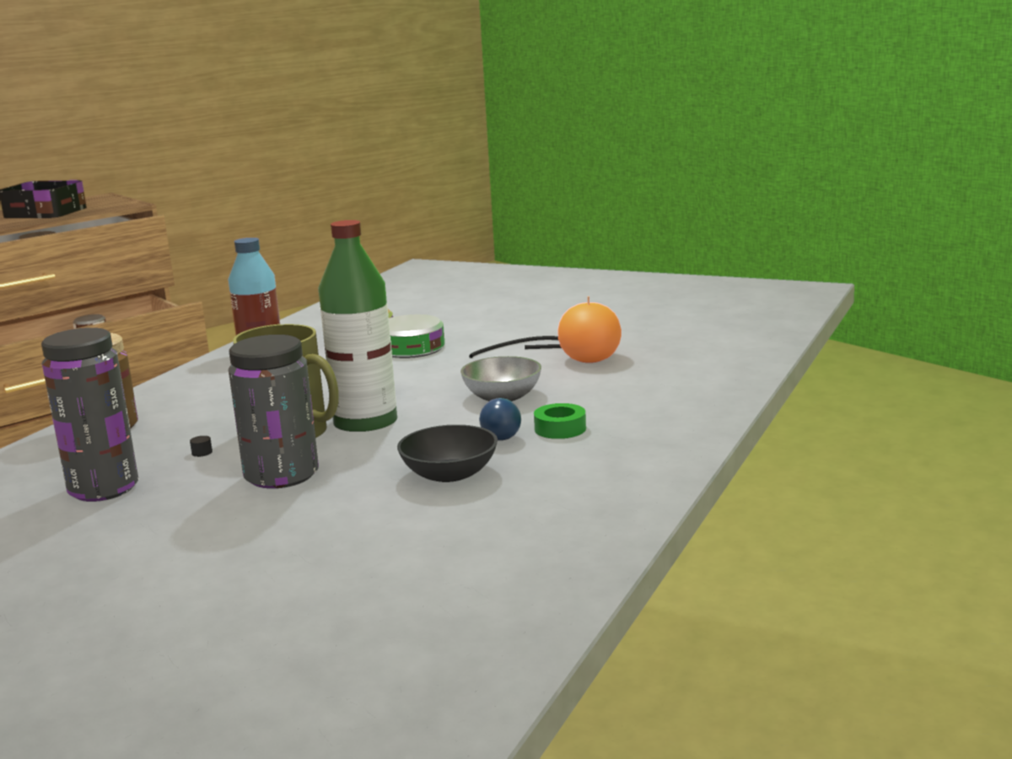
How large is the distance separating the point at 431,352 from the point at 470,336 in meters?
0.09

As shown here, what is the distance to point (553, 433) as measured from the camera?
117.9 centimetres

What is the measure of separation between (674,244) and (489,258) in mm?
1183

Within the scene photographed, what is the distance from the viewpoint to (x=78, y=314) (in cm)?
253.7

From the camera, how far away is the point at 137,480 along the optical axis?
1120 mm

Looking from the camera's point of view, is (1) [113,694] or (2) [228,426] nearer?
(1) [113,694]

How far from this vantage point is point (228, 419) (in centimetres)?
128.8

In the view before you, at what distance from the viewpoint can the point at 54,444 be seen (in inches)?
49.08

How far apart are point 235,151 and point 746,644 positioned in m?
3.10

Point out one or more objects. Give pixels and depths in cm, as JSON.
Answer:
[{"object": "bottle", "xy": [252, 288], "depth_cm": 143.8}, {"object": "ball", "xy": [501, 418], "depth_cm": 116.0}]

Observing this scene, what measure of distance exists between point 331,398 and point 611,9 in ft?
12.12

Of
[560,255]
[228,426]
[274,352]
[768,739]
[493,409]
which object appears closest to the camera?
[274,352]

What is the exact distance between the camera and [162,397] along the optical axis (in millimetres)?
1371

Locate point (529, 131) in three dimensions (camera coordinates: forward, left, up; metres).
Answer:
(5.096, -0.101, 1.081)

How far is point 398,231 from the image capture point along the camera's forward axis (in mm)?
5150

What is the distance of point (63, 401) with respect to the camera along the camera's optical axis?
1.06 m

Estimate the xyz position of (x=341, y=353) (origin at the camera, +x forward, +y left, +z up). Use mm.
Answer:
(1204, 169, 26)

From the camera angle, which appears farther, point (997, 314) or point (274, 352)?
point (997, 314)
